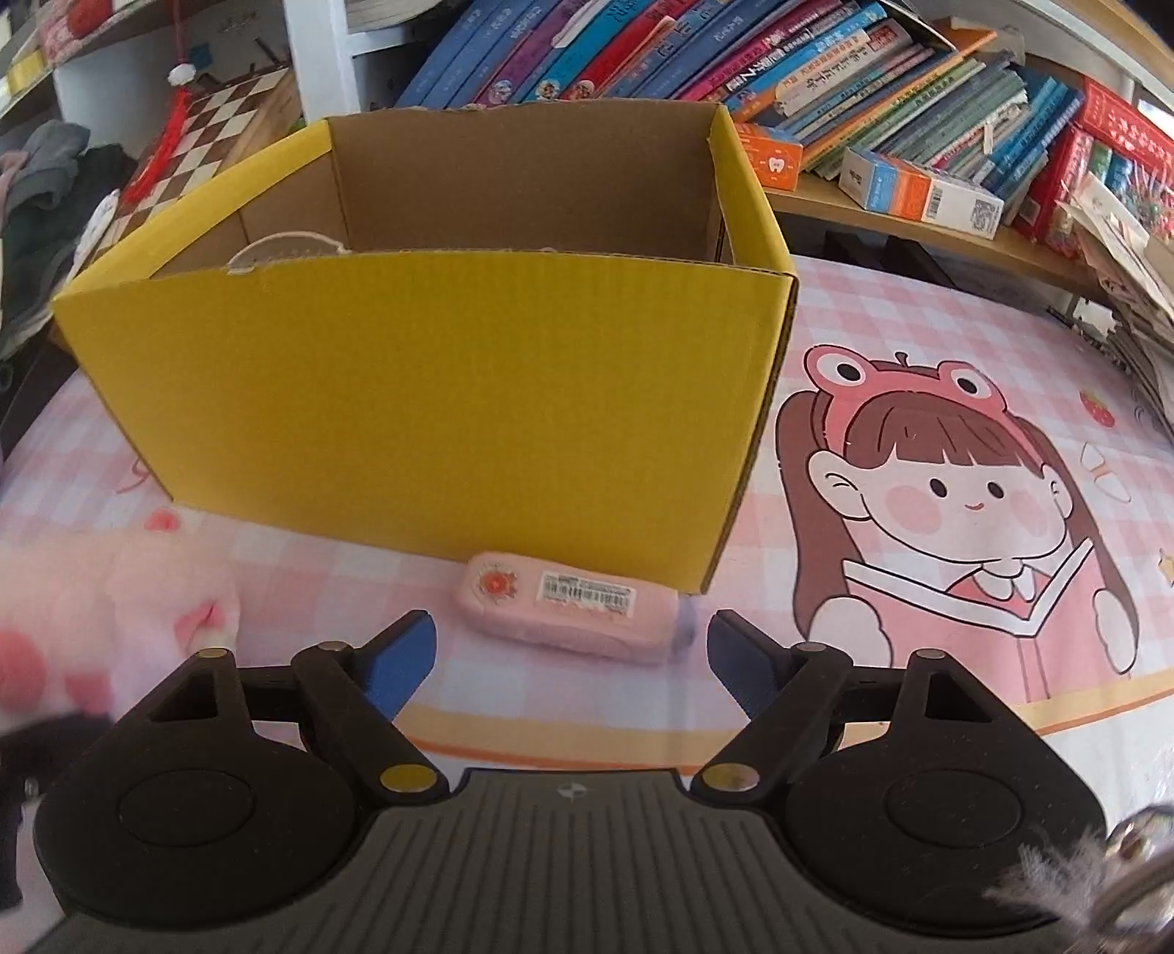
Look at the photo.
How much length does the pink case seen at 569,609 have? Answer in millimetres. Digits only.

78

Quick check: width of the pink case seen at 569,609? Answer in millimetres. Digits only.

25

